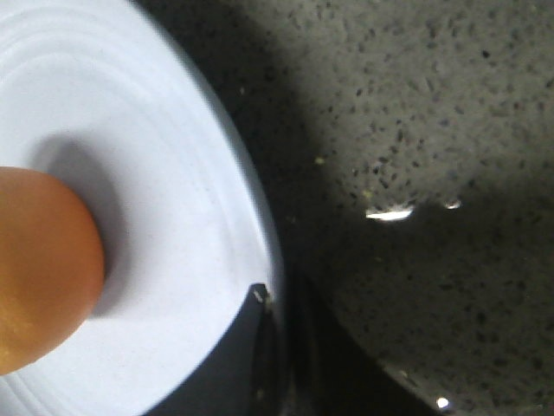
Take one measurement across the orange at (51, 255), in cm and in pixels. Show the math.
Physical span ≈ 6.1 cm
Endpoints: (51, 177), (51, 349)
Span in the image = 349 - 177 = 172 px
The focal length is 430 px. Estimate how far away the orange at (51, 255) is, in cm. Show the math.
Distance = focal length * physical span / span in the image = 430 * 6.1 / 172 = 15.2 cm
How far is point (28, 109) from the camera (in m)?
0.177
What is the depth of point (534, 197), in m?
0.096
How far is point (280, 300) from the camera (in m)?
0.101
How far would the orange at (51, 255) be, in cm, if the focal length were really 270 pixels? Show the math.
Distance = focal length * physical span / span in the image = 270 * 6.1 / 172 = 9.6 cm
